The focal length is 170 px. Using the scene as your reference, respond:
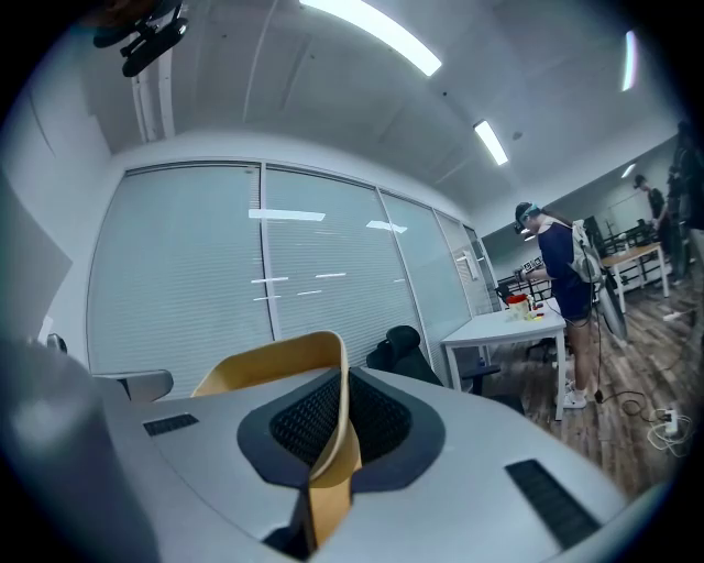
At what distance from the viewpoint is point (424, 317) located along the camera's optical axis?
1.268 metres

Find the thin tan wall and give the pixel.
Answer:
(271, 364)

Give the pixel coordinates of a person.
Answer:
[561,286]

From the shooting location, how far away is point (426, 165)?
2400 mm

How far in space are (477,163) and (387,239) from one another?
118.79 inches

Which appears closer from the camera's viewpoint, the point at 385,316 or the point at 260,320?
the point at 260,320

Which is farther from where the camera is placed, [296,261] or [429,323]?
[429,323]

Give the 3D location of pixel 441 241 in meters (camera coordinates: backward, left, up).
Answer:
(-1.822, -1.085, 0.519)

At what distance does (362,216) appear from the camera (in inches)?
49.26

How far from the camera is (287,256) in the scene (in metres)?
0.875

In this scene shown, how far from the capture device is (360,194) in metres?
1.324

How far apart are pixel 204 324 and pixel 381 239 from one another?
1249mm

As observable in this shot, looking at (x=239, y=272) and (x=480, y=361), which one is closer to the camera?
(x=239, y=272)

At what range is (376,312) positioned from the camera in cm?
106.3

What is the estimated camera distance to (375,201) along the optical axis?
54.85 inches

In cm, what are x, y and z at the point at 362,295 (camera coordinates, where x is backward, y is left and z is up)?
(-104.5, -7.1, -6.8)

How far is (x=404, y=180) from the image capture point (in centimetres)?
183.2

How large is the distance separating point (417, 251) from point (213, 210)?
1.578 m

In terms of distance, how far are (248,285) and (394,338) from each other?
76.6cm
